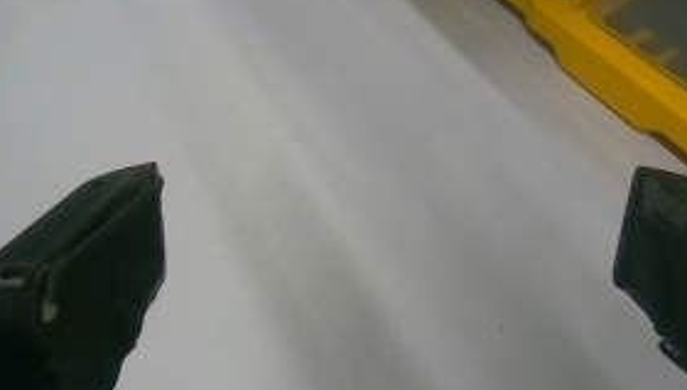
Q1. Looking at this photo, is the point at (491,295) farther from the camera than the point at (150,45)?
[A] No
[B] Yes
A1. [A]

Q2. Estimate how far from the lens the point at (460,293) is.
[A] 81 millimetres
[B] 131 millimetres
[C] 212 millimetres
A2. [C]

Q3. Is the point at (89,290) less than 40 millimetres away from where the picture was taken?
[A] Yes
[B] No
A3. [B]

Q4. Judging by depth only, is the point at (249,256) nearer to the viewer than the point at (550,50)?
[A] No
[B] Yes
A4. [B]

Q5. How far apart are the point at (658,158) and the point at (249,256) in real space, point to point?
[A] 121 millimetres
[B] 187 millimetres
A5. [B]

